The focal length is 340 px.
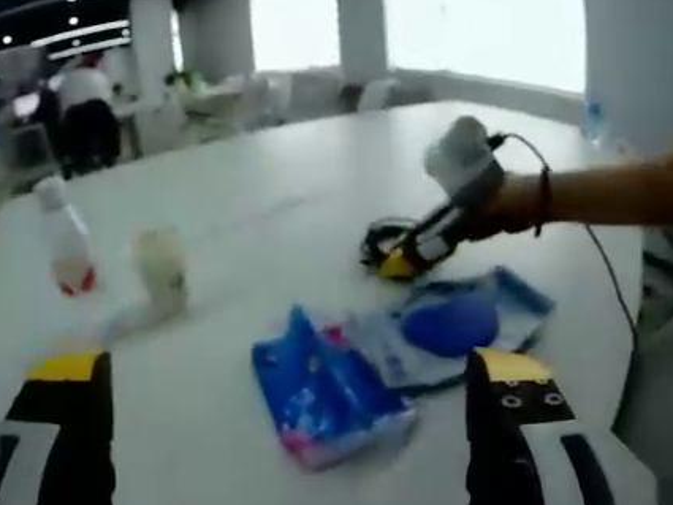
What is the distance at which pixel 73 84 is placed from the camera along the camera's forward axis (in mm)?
1422

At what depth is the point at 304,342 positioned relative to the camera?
10.94 inches

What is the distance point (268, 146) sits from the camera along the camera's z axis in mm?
943

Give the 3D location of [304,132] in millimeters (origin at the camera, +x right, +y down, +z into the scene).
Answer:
(-102, -406, 1085)

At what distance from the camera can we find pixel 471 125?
286 millimetres

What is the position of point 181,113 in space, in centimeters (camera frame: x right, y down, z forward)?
(-142.5, -128.5, 269.6)

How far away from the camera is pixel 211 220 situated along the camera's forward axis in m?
0.531

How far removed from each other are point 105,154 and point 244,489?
2.249 m

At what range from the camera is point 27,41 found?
3004 millimetres

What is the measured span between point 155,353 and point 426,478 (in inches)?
10.47

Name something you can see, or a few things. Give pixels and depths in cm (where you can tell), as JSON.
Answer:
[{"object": "white table", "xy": [274, 198], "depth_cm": 60.8}, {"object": "crumpled blue packet", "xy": [326, 393], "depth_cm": 23.9}, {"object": "paper cup", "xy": [162, 273], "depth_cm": 30.8}, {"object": "red label", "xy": [89, 276], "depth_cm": 25.9}, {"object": "cable", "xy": [377, 244]}, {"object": "flatter blue-and-white packet", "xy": [450, 322], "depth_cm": 31.9}]

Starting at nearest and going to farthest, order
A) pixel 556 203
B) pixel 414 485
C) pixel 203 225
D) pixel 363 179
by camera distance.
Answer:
pixel 414 485, pixel 556 203, pixel 203 225, pixel 363 179

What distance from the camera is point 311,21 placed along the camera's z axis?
3.047 metres

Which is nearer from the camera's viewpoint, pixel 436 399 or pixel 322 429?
pixel 322 429

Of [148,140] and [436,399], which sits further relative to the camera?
[148,140]

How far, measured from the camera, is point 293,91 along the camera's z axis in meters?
2.266

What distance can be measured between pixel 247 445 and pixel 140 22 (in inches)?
232.96

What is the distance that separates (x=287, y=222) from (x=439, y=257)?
0.260 m
